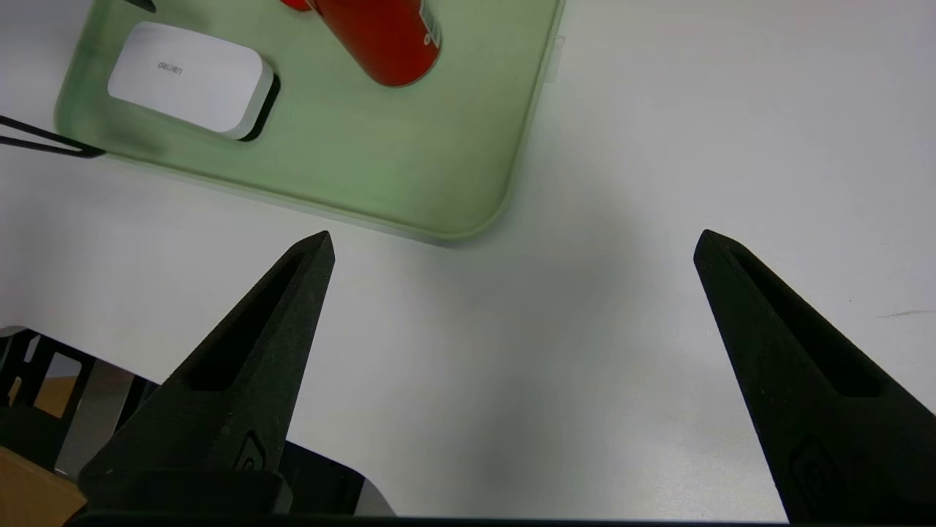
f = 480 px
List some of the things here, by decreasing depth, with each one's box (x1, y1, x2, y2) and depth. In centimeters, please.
1. white box: [107, 21, 275, 139], 31.1 cm
2. green tray: [56, 0, 564, 240], 29.2 cm
3. red can: [307, 0, 441, 86], 26.5 cm

